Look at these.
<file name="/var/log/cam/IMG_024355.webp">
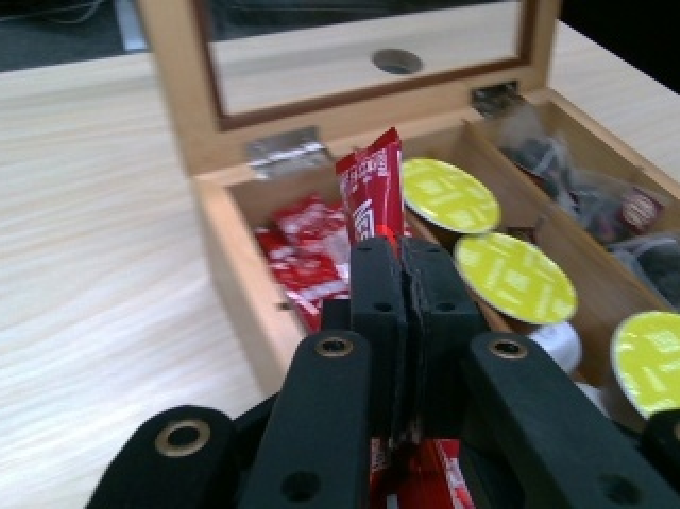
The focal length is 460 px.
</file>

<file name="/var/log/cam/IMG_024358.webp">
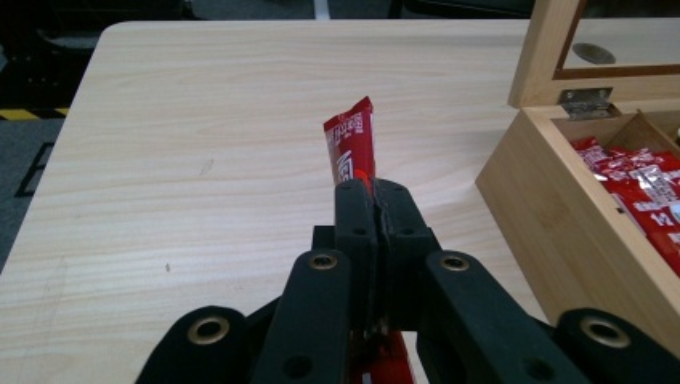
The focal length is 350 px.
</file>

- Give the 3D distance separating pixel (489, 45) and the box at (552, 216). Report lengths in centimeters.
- 28.5 centimetres.
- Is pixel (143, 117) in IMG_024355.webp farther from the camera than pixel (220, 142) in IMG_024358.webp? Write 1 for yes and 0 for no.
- 1
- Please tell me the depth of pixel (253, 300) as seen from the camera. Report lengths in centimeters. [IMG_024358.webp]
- 20.2 centimetres.
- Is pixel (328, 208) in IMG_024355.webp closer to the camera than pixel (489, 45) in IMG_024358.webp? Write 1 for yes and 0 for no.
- 1
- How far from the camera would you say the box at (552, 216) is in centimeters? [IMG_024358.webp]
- 19.8 centimetres.
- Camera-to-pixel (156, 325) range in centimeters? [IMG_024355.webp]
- 24.2 centimetres.
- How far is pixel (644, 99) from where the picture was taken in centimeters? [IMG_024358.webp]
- 23.0 centimetres.
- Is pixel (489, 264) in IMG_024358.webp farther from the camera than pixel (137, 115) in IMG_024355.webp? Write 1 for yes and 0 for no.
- 0
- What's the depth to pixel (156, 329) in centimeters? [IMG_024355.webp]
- 24.0 centimetres.
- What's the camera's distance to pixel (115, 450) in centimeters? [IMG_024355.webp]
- 20.3 centimetres.
